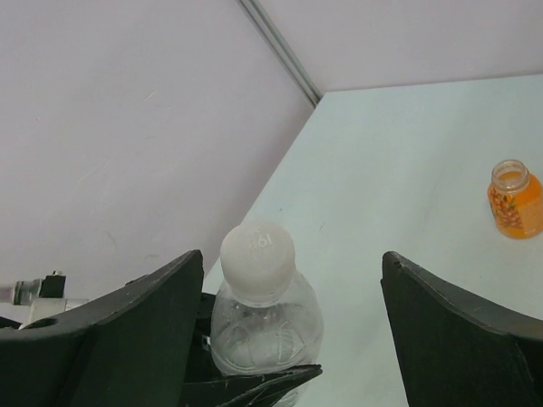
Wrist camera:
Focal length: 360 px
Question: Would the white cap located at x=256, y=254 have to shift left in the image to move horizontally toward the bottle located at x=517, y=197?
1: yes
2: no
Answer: 2

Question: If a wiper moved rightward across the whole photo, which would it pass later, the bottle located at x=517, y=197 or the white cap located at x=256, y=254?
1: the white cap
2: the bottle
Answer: 2

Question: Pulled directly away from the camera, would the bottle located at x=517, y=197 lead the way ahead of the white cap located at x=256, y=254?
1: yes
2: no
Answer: 1

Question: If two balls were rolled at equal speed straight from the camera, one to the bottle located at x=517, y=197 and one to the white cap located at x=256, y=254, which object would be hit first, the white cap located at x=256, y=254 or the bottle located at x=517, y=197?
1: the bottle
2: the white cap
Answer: 2

